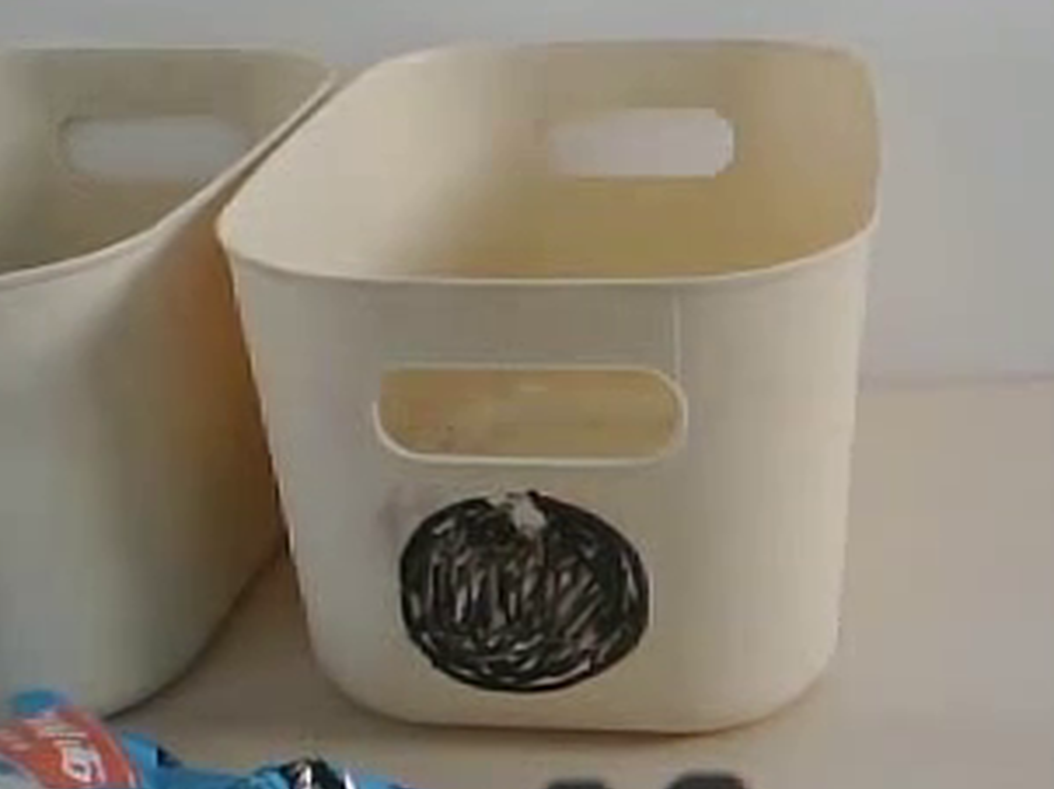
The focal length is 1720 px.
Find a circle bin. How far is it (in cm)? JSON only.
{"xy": [577, 431], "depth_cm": 63.7}
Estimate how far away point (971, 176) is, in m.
0.655
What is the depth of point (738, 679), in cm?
48.0
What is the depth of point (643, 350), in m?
0.418
